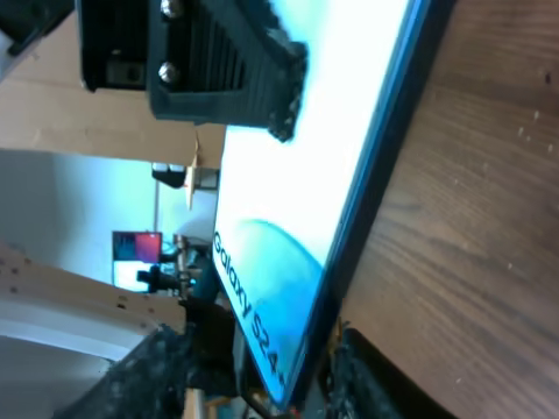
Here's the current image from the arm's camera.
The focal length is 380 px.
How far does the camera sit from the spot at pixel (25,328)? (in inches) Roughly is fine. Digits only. 12
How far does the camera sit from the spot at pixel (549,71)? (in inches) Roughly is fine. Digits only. 8
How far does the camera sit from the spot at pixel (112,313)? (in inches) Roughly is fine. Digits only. 13
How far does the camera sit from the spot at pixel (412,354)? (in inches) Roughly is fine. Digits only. 11
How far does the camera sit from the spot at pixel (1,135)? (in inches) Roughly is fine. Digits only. 29
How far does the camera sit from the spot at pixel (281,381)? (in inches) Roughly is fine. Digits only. 4
